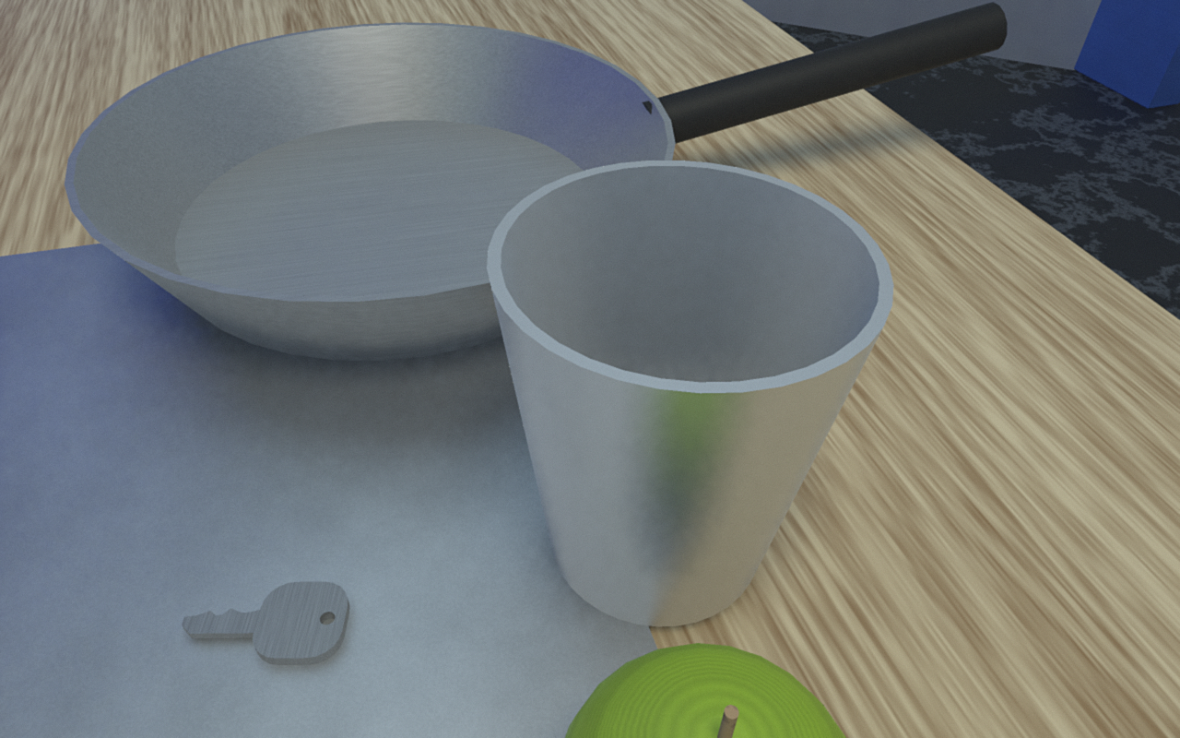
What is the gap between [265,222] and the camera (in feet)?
1.23

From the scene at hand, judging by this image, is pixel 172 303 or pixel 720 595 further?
pixel 172 303

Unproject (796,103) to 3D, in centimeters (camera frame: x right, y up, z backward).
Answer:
(9.4, 12.1, -39.0)

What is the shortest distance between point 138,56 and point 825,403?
514mm

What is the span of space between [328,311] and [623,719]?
0.546 ft

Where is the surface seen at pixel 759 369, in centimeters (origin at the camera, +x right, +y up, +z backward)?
(4.8, 0.0, -24.2)

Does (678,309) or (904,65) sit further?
(904,65)

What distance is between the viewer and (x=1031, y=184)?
5.982ft

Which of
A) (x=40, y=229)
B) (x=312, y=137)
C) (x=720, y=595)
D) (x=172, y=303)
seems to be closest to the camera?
(x=720, y=595)

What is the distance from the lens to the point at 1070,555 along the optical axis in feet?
0.85

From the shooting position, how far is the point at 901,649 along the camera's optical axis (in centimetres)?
23.4

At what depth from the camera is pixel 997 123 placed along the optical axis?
6.698 feet

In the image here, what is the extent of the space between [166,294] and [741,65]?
1.196 ft

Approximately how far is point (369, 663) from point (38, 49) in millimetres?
496

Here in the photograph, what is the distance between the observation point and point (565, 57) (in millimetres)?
425

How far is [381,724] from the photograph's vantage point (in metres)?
0.21

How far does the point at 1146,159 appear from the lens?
1922 millimetres
